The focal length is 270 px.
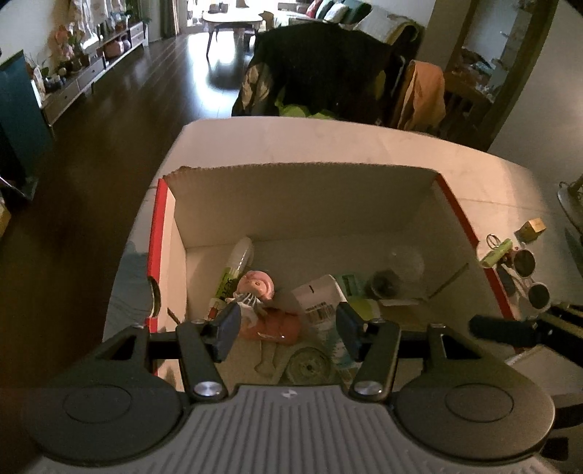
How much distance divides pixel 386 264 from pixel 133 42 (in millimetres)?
3961

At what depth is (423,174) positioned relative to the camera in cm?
25.5

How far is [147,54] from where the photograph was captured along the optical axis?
2.621 m

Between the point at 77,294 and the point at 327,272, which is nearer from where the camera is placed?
the point at 327,272

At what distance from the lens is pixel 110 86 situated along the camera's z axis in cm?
204.0

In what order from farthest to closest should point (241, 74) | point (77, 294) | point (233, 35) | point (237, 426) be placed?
point (233, 35), point (241, 74), point (77, 294), point (237, 426)

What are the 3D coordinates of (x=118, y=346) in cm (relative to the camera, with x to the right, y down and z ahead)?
(-5.8, 3.5, 7.6)

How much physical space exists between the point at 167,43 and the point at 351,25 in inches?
106.81

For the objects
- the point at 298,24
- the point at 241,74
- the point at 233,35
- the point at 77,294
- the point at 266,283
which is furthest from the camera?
the point at 233,35

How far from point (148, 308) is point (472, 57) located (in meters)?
4.575

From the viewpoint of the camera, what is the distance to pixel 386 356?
0.074 m

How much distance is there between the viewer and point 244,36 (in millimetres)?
2739

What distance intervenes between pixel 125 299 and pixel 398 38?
6.927ft

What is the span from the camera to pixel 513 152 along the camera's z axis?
2.963 feet

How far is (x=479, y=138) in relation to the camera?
2.199 meters

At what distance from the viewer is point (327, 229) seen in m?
0.305

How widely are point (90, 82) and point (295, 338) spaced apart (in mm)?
2944

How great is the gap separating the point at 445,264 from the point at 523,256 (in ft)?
0.686

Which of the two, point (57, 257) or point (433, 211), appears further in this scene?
point (57, 257)

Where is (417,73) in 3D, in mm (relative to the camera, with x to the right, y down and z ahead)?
(496, -658, 818)

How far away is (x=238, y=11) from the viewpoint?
260.3cm

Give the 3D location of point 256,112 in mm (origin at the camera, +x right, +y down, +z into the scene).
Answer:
(-131, -534, 1021)

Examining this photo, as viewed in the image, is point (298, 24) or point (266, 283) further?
point (298, 24)
